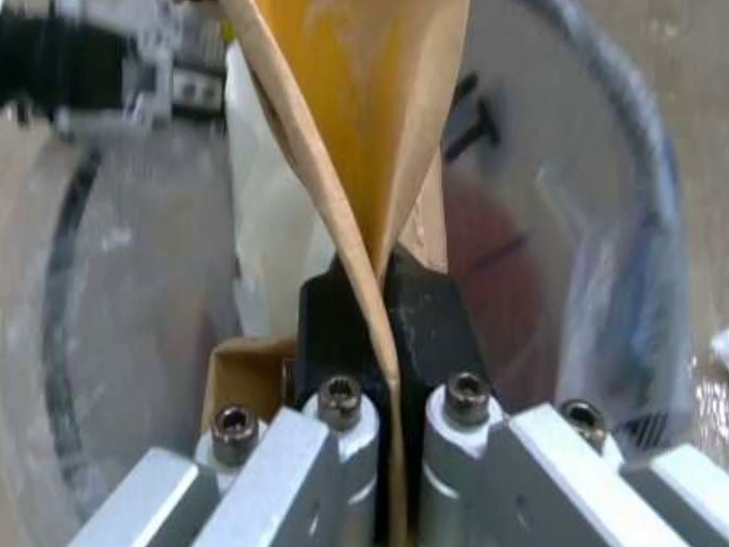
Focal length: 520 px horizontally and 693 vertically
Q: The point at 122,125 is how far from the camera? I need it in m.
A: 0.215m
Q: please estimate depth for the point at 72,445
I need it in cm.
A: 18.5cm
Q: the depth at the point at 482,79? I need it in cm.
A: 24.6cm
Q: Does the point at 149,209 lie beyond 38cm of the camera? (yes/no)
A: No
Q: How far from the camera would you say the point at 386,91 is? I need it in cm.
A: 12.9cm
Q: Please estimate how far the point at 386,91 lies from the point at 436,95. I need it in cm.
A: 1.2cm
